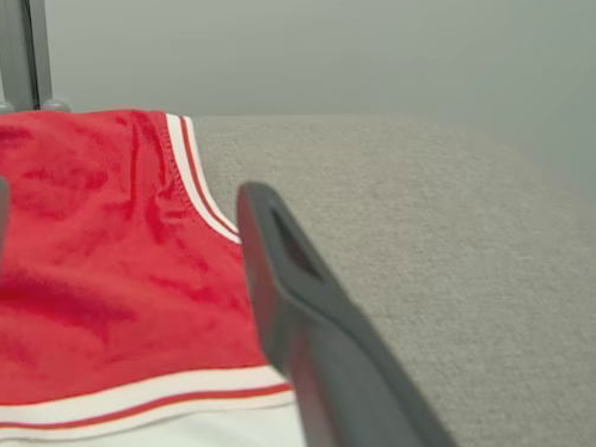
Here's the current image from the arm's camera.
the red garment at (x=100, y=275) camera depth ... 26.0 cm
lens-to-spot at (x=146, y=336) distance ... 24.2 cm
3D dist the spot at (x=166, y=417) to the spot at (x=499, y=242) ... 22.8 cm
